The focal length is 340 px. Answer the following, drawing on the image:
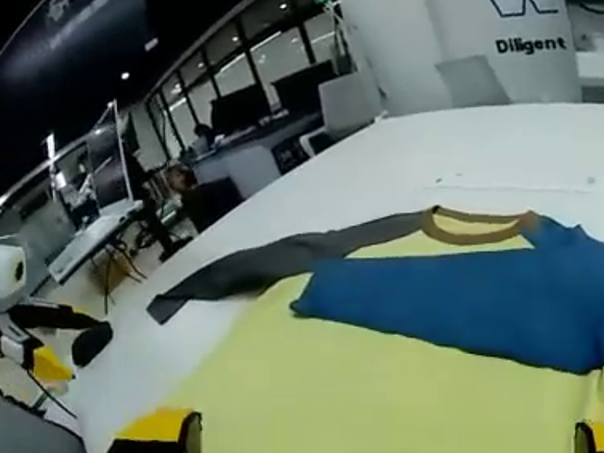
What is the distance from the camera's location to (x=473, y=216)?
35.2cm

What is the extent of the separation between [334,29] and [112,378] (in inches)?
106.08

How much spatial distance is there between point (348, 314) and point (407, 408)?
11.4 centimetres

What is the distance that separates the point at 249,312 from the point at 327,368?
0.472ft

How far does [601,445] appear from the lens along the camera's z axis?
5.2cm

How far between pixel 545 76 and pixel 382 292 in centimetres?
249.6

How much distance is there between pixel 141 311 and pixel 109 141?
0.424 meters

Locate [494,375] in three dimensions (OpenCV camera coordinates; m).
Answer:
(0.121, 0.095, 0.176)

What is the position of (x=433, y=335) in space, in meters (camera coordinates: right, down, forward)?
(0.096, 0.081, 0.228)

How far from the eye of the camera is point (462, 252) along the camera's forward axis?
302 mm

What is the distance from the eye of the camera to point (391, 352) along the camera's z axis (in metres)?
0.233

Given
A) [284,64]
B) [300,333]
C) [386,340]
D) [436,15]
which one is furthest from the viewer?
[284,64]

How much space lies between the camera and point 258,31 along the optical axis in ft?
12.472

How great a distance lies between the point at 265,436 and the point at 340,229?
0.297m

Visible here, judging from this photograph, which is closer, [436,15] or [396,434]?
[396,434]

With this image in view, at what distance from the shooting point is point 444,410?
171mm

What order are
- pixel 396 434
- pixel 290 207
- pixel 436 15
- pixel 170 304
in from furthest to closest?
pixel 436 15, pixel 290 207, pixel 170 304, pixel 396 434

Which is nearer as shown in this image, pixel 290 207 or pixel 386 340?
pixel 386 340

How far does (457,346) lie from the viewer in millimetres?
209

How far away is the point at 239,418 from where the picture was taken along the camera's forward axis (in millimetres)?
236

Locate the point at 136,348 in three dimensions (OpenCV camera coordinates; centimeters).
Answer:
(-24.1, 15.8, 41.5)

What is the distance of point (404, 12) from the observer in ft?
6.715

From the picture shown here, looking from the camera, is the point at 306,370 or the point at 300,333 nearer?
the point at 306,370
